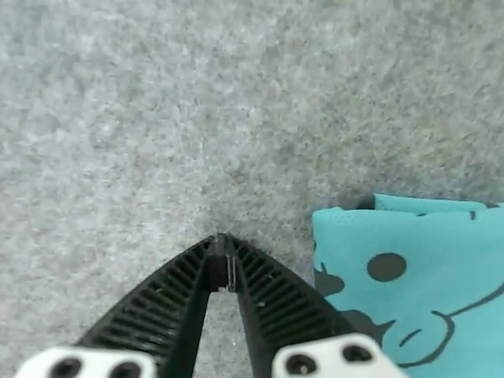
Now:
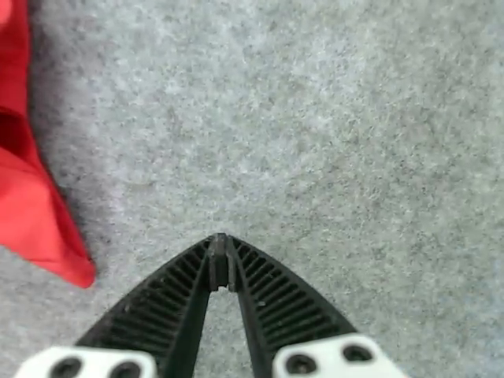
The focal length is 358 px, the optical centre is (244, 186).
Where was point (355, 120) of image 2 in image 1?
[128, 21]
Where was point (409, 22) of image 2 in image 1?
out of view
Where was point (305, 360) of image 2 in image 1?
on the gripper
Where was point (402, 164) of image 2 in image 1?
[215, 55]
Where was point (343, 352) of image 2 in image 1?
on the gripper
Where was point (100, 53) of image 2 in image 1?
out of view
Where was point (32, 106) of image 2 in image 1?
out of view
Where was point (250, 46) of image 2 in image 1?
out of view
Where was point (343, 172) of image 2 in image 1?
[148, 94]
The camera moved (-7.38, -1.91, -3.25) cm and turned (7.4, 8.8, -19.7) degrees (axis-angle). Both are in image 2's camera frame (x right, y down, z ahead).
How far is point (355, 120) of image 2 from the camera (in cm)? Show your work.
Same point in image 1: (128, 21)
Lens distortion: small
With the camera's turn undone = (128, 21) rotated by (-7.4, -8.8, 19.7) degrees = (129, 29)
Shift in x = 129 - 355 = -226 px
Pixels from centre = 129 - 244 = -115 px
Depth = (focal length * move right - pixels from centre * move ahead) / shift = (358 * (-7.38) - (-115) * (-3.25)) / (-226) = (-2642.04 - 373.75) / (-226) = -3015.79 / (-226) = 13.3 cm
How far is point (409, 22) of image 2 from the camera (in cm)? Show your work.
Same point in image 1: out of view, so can't triangulate
Estimated depth ~ 12.9 cm
